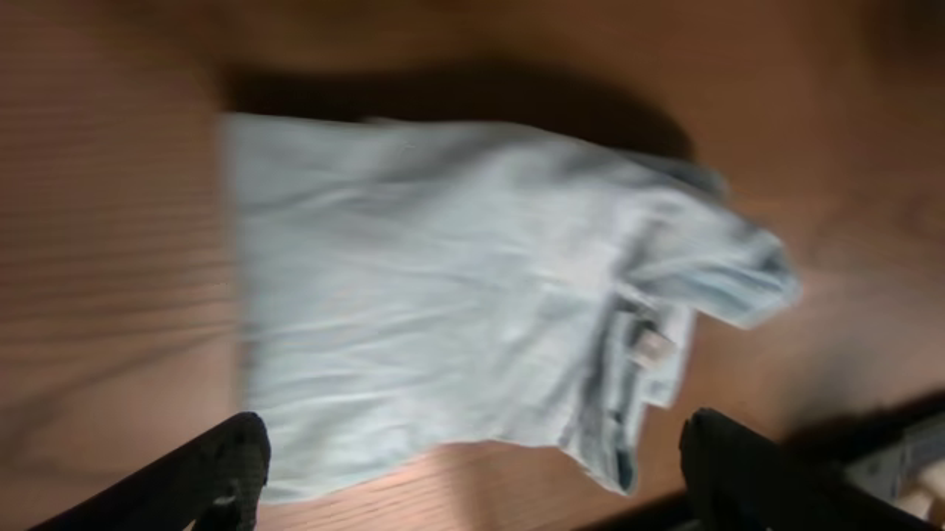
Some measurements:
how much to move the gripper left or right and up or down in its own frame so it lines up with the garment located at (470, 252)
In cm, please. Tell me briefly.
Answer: Move the gripper 0.2cm to the left and 2.1cm down.
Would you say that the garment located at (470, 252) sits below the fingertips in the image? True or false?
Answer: False.
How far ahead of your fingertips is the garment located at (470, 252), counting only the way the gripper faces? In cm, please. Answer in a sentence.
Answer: The fingertips would come level with the garment located at (470, 252) after a forward move of 13.4cm.
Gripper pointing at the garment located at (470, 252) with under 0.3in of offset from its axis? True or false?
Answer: false
